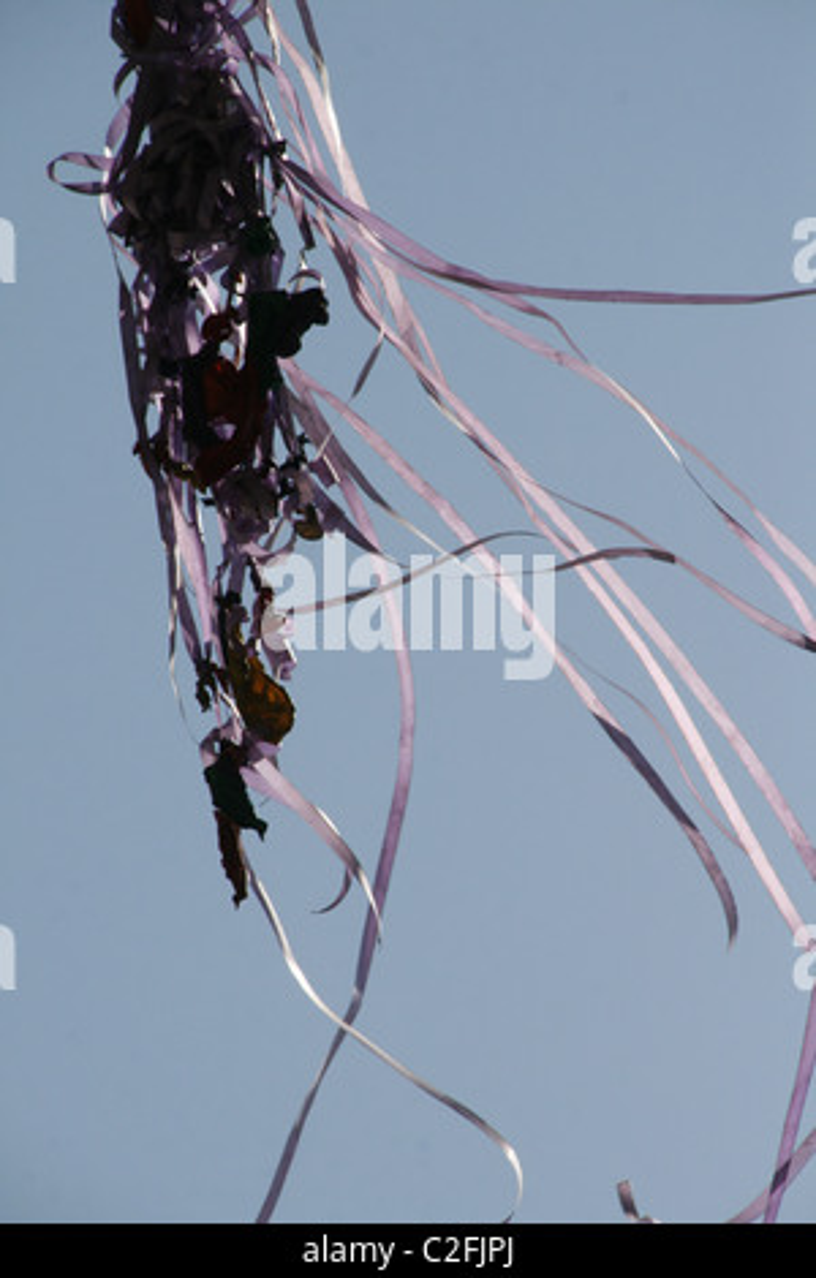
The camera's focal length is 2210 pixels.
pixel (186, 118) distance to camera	1.158 m
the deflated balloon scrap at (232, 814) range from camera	1.192 m
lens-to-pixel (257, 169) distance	1.167 m
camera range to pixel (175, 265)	1.177 m
